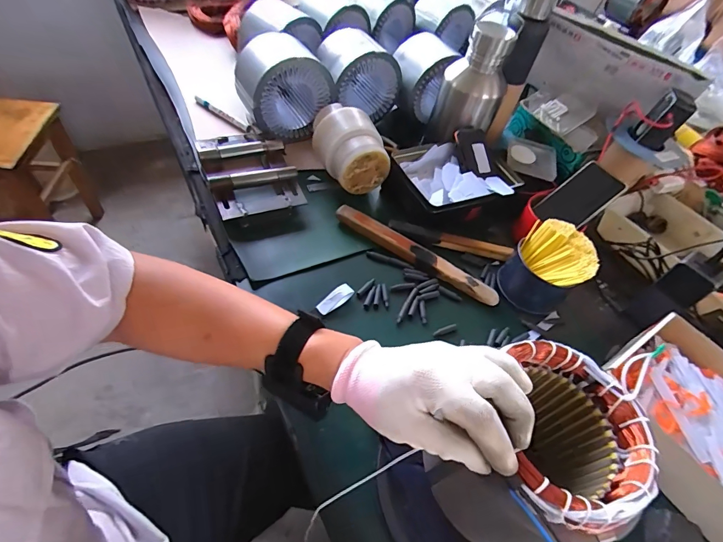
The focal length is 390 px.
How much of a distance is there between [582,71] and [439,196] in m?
0.481

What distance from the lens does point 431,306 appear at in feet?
1.863

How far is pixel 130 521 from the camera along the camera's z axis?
430 mm

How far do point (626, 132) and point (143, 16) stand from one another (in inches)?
44.05

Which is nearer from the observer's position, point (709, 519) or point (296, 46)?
point (709, 519)

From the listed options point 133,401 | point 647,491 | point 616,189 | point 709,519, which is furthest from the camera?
point 133,401

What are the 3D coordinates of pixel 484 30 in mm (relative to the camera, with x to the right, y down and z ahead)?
(210, -411, 669)

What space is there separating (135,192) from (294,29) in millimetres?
1460

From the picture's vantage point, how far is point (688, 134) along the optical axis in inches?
40.51

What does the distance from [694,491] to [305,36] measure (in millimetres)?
933

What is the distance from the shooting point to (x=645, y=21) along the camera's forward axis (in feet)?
4.907

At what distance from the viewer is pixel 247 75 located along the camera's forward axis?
0.719 metres

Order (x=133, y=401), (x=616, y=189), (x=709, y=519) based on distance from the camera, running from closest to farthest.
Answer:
(x=709, y=519) < (x=616, y=189) < (x=133, y=401)

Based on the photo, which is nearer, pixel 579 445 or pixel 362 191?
pixel 579 445

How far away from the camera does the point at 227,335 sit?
33.6 cm

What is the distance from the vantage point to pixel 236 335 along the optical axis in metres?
0.335

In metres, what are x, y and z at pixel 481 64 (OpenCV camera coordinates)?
(0.218, -0.375, 0.710)

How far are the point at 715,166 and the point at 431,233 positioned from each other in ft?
2.671

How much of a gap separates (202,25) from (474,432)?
1.185 metres

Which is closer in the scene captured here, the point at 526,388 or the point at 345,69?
the point at 526,388

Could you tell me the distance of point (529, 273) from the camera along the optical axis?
22.80 inches

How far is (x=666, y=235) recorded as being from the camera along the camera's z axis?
0.786m

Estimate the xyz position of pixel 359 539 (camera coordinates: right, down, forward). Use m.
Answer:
(-0.002, 0.266, 0.387)
